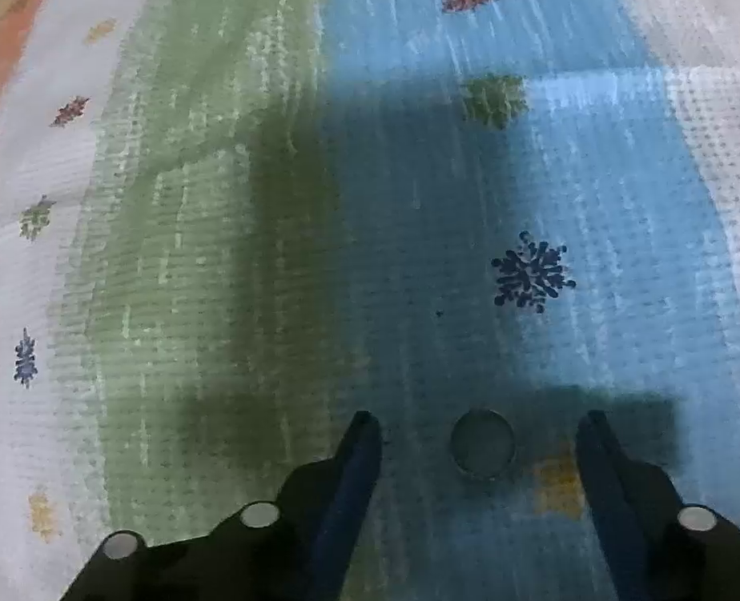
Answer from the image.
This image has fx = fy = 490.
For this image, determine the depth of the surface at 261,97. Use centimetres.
I'd estimate 16.5 centimetres.
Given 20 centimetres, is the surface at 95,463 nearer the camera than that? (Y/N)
Y
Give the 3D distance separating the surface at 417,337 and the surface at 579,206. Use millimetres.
58 millimetres
